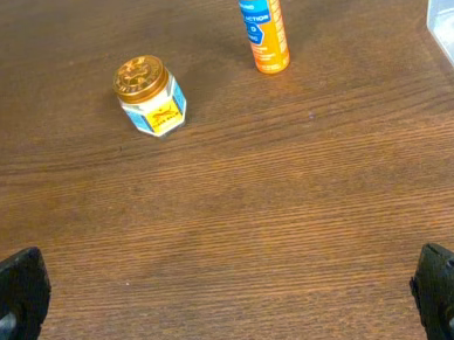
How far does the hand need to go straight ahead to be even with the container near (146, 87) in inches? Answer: 7.0 inches
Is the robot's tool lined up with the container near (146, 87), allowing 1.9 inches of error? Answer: no
